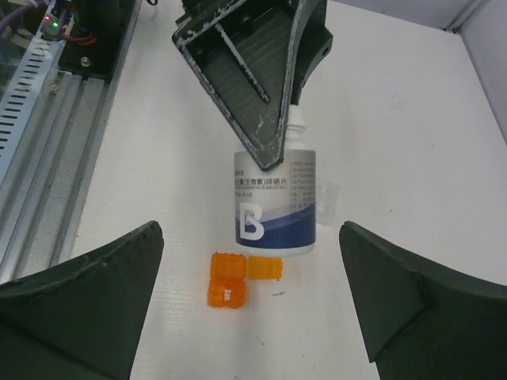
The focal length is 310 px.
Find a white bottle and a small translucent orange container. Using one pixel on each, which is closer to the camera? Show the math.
White bottle: pixel (275, 199), depth ≈ 17.1 cm
Small translucent orange container: pixel (226, 292), depth ≈ 32.7 cm
Depths: 17.1 < 32.7
Answer: white bottle
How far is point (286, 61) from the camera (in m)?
0.16
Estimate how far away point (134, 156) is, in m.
0.39
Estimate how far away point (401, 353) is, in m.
0.09
